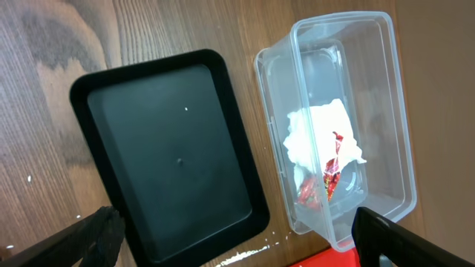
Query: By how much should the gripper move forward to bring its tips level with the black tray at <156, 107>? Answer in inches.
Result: 9.3in.
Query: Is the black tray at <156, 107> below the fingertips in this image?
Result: No.
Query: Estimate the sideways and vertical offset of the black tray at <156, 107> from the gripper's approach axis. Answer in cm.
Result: Left 10.9cm / down 3.8cm.
